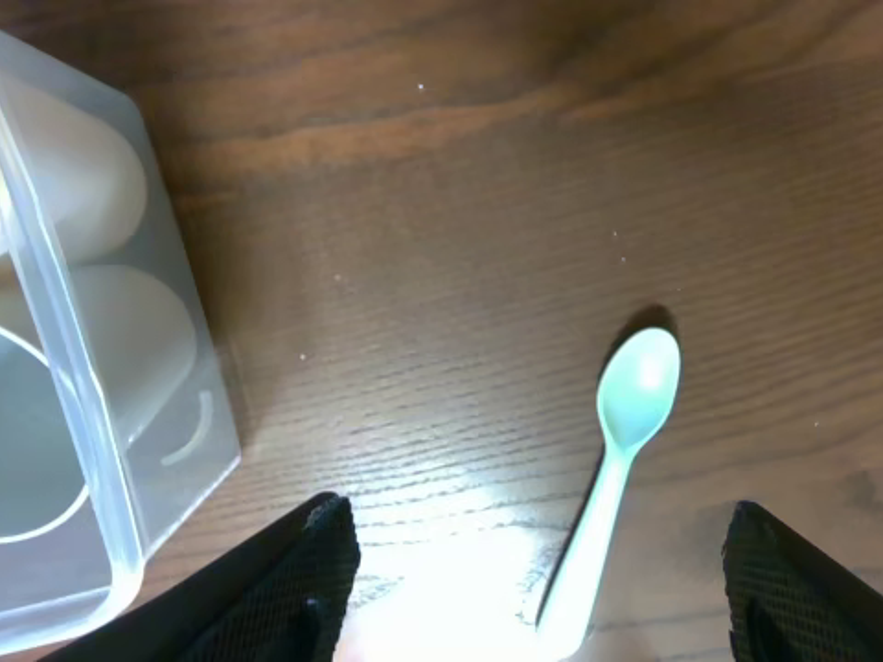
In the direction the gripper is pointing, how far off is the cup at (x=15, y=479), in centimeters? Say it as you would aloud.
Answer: Eight centimetres.
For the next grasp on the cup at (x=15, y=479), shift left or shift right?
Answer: Left.
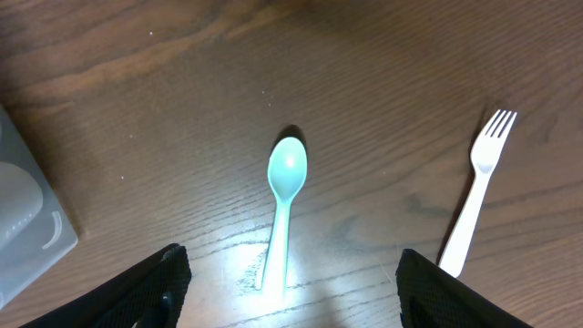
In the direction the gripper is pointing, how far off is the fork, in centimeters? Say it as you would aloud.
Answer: Sixteen centimetres.
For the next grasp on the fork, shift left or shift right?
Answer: Right.
